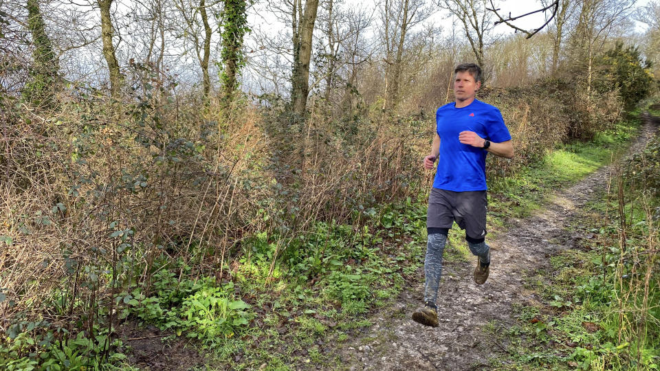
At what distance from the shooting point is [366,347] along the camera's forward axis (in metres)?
3.26

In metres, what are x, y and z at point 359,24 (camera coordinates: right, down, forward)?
(1.32, -7.28, 16.64)

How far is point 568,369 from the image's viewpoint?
9.14ft

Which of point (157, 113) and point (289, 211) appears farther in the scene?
point (289, 211)

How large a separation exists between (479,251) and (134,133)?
3.79 m

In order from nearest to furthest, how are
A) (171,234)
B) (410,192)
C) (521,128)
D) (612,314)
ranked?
(612,314), (171,234), (410,192), (521,128)

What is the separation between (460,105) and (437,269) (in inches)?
61.5

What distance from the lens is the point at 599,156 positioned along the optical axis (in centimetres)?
1298

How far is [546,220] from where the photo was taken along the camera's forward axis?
6832 mm

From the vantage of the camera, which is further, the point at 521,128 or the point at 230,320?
the point at 521,128

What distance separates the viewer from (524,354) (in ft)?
10.0

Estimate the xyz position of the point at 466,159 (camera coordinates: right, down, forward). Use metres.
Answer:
(1.25, -0.24, 3.38)

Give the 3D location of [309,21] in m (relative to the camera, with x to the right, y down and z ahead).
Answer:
(-0.54, -4.19, 9.41)

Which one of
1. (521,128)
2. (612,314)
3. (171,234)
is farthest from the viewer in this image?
(521,128)

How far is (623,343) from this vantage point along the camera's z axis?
2.83 m

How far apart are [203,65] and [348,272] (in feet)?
33.5

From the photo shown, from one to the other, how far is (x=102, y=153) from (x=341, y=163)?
3040 millimetres

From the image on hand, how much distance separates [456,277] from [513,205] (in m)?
3.91

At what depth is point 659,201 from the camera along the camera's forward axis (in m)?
5.75

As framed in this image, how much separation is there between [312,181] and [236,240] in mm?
1291

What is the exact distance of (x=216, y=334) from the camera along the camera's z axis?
3.28 m

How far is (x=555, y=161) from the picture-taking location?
11.5m

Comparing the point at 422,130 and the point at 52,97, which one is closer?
the point at 52,97
